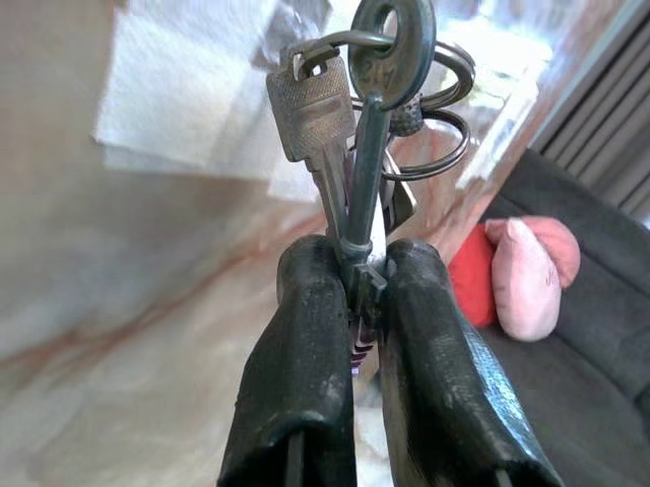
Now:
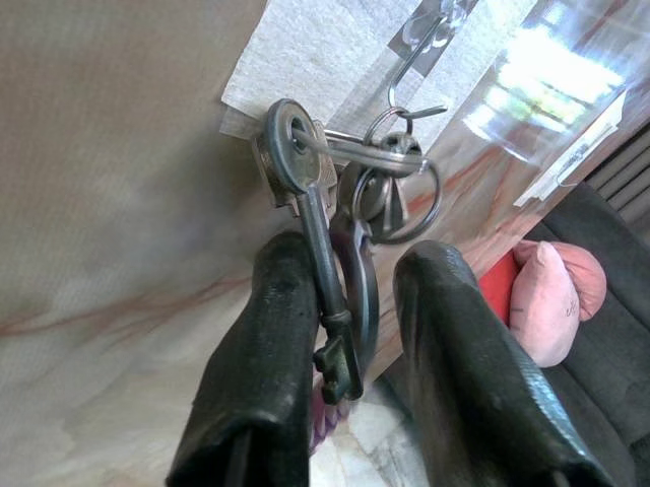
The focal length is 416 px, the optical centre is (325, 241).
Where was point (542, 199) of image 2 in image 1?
[485, 178]
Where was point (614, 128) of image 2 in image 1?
[534, 100]
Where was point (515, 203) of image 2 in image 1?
[456, 186]
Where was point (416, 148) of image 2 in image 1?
moved
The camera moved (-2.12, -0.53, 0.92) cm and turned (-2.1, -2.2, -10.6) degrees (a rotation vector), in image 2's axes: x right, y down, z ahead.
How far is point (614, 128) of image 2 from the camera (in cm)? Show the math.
Same point in image 1: (534, 100)
Lens distortion: small
Corrected for the turn = (534, 100) rotated by (2.1, 2.2, 10.6) degrees = (582, 124)
Shift in x = 582 - 614 = -32 px
Pixels from centre = 582 - 325 = 257 px
Depth = (focal length · move right - pixels from centre · move ahead) / shift = (416 · (-2.12) - 257 · 0.92) / (-32) = (-881.92 - 236.44) / (-32) = -1118.36 / (-32) = 34.9 cm
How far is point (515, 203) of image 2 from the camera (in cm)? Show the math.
Same point in image 1: (456, 186)
Lens distortion: small
Corrected for the turn = (456, 186) rotated by (2.1, 2.2, 10.6) degrees = (484, 197)
Shift in x = 484 - 515 = -31 px
Pixels from centre = 484 - 325 = 159 px
Depth = (focal length · move right - pixels from centre · move ahead) / shift = (416 · (-2.12) - 159 · 0.92) / (-31) = (-881.92 - 146.28) / (-31) = -1028.2 / (-31) = 33.2 cm
